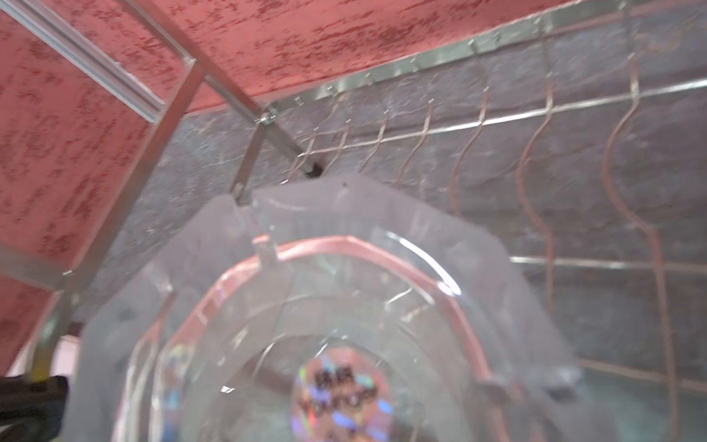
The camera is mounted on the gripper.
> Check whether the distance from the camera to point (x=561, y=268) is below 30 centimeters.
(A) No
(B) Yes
(B)
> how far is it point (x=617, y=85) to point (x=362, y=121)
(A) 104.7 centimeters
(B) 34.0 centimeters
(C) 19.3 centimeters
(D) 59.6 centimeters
(C)
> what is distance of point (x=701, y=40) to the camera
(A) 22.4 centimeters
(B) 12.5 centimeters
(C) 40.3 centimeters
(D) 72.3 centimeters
(A)
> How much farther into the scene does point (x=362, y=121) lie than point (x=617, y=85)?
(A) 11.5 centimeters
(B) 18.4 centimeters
(A)
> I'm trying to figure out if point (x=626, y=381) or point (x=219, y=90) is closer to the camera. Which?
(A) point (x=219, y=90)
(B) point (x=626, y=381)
(B)
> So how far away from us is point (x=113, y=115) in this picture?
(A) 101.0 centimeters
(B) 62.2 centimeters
(B)
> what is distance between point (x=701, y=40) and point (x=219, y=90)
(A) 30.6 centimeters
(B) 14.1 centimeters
(A)
